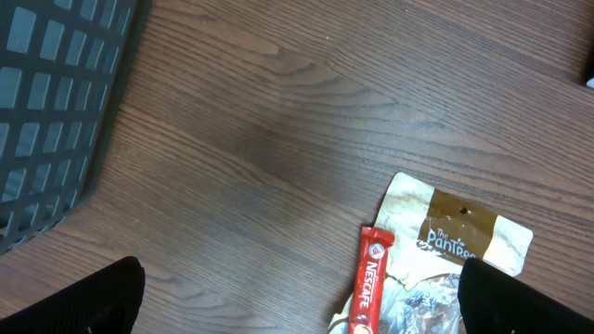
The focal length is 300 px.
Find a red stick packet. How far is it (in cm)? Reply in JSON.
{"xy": [376, 237], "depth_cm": 30.7}
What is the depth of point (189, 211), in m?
0.338
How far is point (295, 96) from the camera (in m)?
0.314
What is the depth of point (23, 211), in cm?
23.4
